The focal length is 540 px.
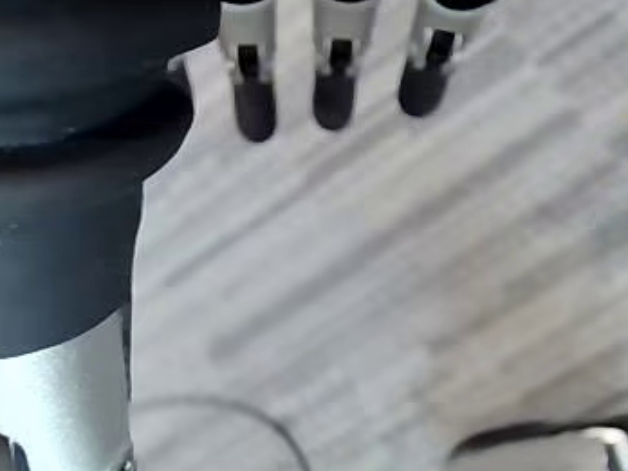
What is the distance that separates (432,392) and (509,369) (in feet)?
0.279

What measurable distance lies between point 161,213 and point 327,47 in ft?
2.278

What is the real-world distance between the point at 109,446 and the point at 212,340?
635mm

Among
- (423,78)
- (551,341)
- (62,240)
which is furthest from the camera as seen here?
(551,341)

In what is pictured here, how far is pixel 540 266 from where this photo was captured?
55.3 centimetres

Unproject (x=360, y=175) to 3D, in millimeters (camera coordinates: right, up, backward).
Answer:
(57, 74, -663)

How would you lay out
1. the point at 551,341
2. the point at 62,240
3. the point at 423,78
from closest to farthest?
the point at 62,240, the point at 423,78, the point at 551,341

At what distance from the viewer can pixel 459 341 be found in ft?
1.877

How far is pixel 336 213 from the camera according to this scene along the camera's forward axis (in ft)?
2.183

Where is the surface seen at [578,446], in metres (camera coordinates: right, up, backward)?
(0.251, -0.201, -0.506)

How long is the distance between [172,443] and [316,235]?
31.8 cm

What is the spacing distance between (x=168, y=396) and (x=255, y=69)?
0.651 m

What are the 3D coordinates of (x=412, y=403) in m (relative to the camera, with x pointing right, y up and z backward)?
(0.106, -0.180, -0.580)

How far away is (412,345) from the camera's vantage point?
0.593 metres

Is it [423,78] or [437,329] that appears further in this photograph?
[437,329]

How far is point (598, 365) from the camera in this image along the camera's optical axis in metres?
0.515

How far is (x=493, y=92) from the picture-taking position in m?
0.613

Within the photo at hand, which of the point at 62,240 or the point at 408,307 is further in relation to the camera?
the point at 408,307

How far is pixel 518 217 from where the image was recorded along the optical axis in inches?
22.48

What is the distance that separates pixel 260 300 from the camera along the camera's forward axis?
68.6cm

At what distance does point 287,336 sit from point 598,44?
1.595 ft

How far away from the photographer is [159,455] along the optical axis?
2.318 ft
